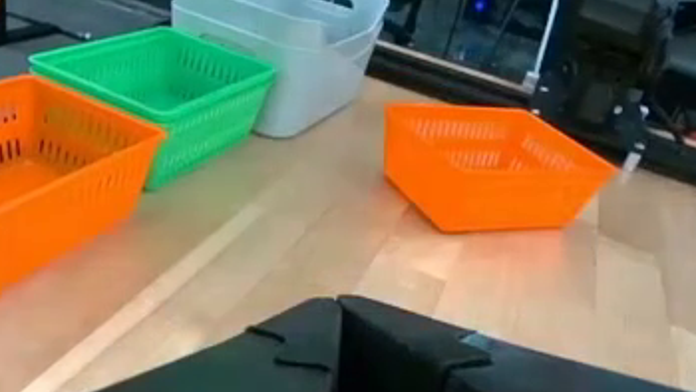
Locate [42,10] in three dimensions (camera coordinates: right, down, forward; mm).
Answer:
(-1531, -929, 3099)

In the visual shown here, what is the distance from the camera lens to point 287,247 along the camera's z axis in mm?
414

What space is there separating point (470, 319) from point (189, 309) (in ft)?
0.55

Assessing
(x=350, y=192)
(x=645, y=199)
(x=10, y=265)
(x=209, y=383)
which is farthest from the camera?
(x=645, y=199)

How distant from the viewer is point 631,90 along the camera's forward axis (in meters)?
0.71

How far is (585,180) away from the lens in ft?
1.69

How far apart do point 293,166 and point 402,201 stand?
91mm

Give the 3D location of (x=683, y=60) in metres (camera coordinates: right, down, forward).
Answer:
(0.464, -0.188, 0.956)

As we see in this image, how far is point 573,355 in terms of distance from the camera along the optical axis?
39.1 cm

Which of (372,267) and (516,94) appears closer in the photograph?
(372,267)

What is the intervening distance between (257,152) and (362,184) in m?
0.09

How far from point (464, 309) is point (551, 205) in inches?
6.14

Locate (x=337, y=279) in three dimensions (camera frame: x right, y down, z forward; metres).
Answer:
(-0.008, 0.052, 0.397)

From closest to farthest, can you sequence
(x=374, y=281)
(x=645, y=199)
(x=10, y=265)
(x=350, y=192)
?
1. (x=10, y=265)
2. (x=374, y=281)
3. (x=350, y=192)
4. (x=645, y=199)

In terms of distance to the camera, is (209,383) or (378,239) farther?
(378,239)

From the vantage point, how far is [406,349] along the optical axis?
0.07 meters

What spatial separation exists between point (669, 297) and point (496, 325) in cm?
16.6

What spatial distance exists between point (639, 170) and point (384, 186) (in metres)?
0.34

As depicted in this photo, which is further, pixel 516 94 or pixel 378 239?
pixel 516 94

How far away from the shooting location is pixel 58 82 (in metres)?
0.43

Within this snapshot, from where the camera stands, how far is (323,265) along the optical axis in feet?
1.33

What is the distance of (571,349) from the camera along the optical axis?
1.302 ft

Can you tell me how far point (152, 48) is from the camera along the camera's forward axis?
524mm
